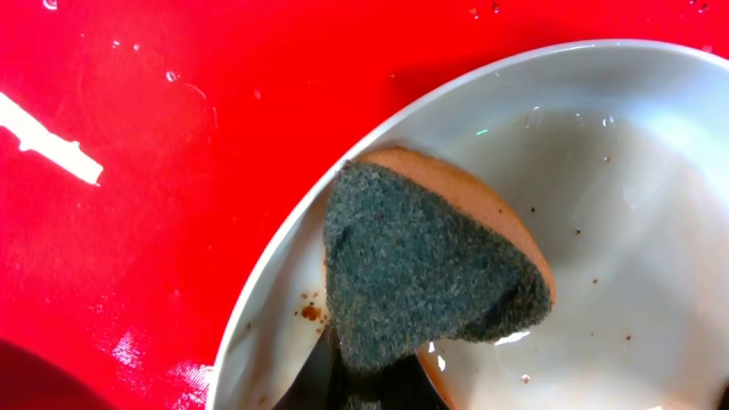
Tell me the distance from the viewpoint to pixel (133, 91).
The camera's distance to pixel (133, 91) comes out to 7.9cm.

Pixel (451, 270) and pixel (259, 79): distance?
Pixel (259, 79) lies at a distance from pixel (451, 270) of about 5.9cm.

Give the depth of pixel (532, 157) relative to the camera.
In camera coordinates, pixel (532, 157) has a depth of 9.7cm.

Along the viewing direction, how far away is pixel (451, 270)?
The picture puts pixel (451, 270) at a depth of 7.4cm.

need distance pixel (32, 232) to pixel (133, 91)
The distance from pixel (32, 232) to pixel (133, 91) is 3.9cm.

Find the distance between pixel (32, 232) and the camera.
Seen from the camera, pixel (32, 232) lies at a depth of 8.1cm.

distance from pixel (232, 268) to pixel (149, 205)?
The vector from pixel (232, 268) to pixel (149, 205) has a length of 2.4cm.

